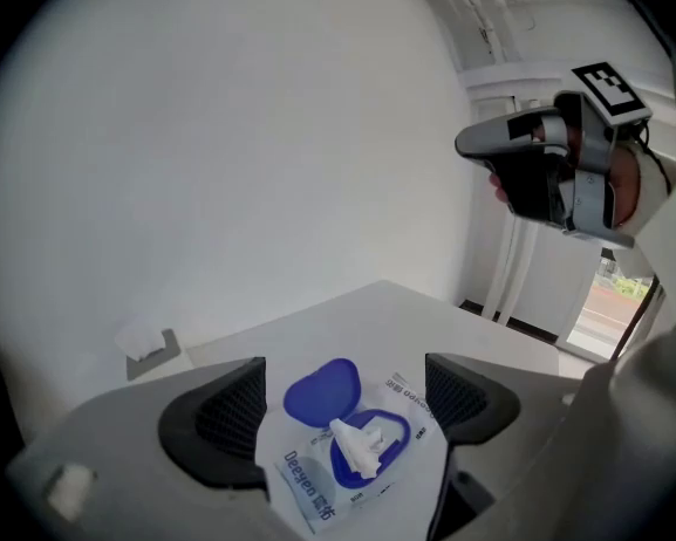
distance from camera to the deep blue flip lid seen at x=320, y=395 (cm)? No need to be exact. 19 cm
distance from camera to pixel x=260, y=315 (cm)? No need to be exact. 41 cm
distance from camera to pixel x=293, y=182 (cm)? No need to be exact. 37 cm
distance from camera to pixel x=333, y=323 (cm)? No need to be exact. 44 cm
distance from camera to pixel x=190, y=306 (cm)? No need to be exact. 30 cm
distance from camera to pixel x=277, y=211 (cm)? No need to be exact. 37 cm
